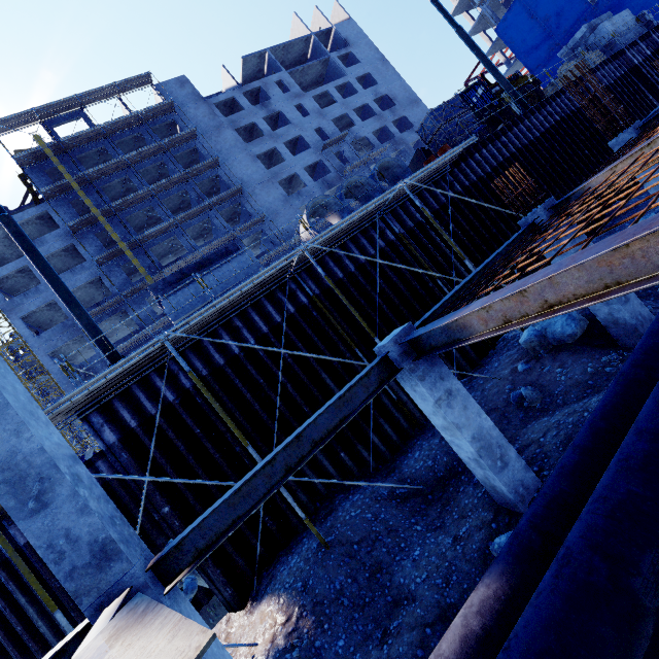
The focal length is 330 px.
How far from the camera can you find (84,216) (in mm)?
30094

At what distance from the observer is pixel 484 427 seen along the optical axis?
18.1ft

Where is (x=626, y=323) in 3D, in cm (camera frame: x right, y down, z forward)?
(659, -13, 731)

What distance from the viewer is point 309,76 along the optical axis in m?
46.5

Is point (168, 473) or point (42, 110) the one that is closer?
point (168, 473)

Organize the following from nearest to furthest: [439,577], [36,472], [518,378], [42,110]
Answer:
[36,472]
[439,577]
[518,378]
[42,110]

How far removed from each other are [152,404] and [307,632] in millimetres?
5870

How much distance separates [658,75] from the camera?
64.1 ft

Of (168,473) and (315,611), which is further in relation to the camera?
(168,473)

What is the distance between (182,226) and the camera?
34094 mm

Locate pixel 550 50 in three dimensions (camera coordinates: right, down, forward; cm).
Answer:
(2765, -3487, 4125)

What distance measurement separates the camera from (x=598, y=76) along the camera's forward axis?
17.8m

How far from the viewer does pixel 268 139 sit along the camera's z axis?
130 ft

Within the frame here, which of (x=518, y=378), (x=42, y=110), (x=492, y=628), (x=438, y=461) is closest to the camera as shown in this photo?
(x=492, y=628)

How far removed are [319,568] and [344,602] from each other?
0.81m

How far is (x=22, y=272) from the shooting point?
3047 centimetres

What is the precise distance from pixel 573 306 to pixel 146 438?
28.9ft

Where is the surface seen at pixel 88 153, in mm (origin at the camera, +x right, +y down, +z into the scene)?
(-24641, -17916, 33625)

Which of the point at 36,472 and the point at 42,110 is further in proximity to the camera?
the point at 42,110

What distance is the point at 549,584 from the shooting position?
2.79m

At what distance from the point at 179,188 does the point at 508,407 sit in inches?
1483

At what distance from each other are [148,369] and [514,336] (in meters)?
11.1

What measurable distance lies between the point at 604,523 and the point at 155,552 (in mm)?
16749
